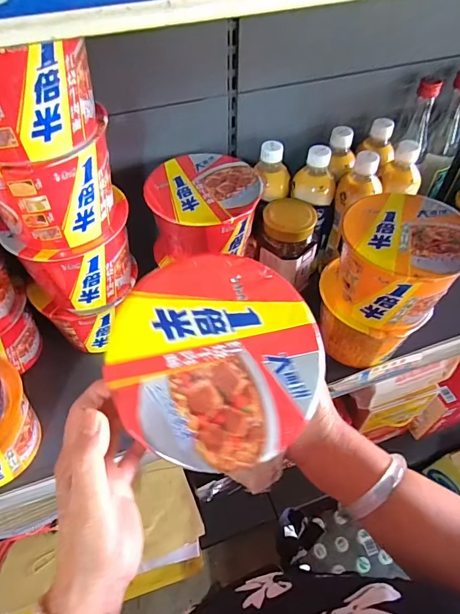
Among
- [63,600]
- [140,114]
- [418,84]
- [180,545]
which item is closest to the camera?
[63,600]

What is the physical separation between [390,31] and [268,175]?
1.017 feet

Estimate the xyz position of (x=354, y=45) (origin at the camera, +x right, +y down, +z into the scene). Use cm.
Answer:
(20.1, -41.8, 66.9)

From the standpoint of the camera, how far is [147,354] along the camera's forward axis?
26.7 centimetres

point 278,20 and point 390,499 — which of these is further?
point 278,20

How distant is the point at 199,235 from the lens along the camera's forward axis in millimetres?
481

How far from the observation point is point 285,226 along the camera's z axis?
0.539 m

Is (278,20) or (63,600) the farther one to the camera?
(278,20)

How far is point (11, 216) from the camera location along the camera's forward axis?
1.294 feet

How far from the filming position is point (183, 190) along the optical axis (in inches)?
19.54

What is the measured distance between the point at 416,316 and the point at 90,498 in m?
0.398

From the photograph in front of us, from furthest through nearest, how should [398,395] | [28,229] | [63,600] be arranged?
[398,395], [28,229], [63,600]

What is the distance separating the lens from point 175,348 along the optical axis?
27.0cm

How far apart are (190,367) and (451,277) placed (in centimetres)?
30.7

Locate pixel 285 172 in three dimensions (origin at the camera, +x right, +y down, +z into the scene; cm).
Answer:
(7.6, -18.5, 57.0)

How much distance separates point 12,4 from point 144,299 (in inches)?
6.48

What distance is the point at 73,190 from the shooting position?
14.93 inches

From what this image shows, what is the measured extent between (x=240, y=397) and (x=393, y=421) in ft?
2.633

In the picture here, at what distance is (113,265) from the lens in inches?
18.84

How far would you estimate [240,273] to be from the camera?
0.945 feet

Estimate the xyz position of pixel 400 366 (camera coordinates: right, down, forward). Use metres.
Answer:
(0.249, 0.087, 0.589)

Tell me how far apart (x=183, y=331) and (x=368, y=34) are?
2.068 feet

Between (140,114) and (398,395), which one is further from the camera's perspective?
(398,395)
